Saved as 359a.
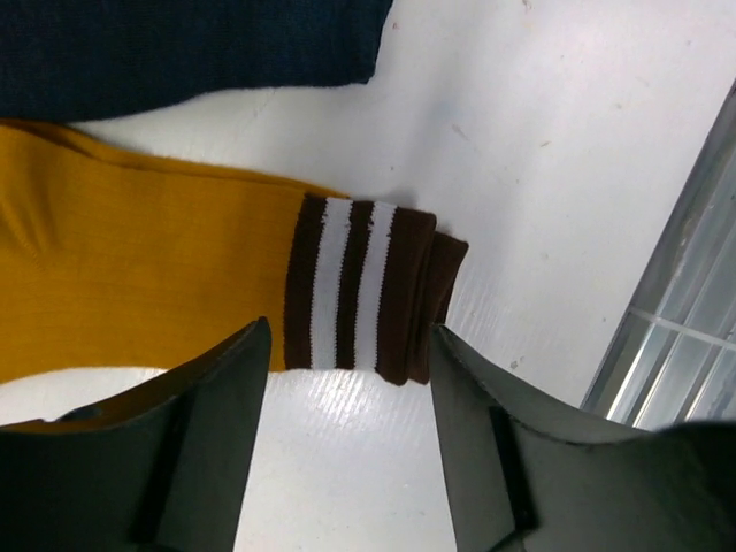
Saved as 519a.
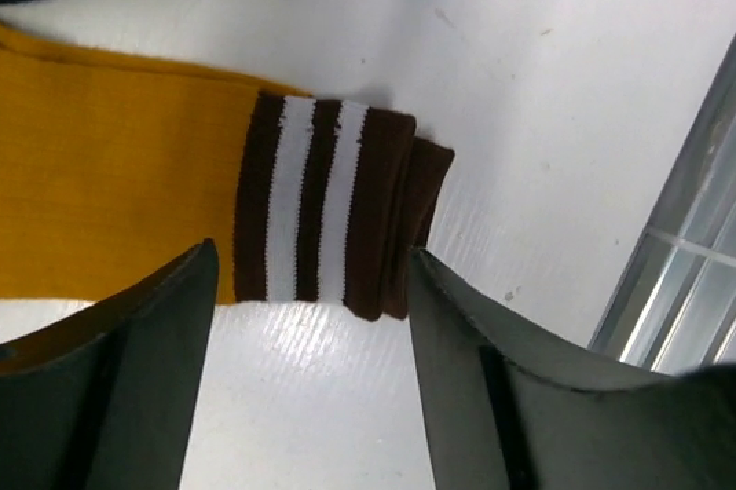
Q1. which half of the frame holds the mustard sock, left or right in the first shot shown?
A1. Left.

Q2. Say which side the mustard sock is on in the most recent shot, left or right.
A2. Left.

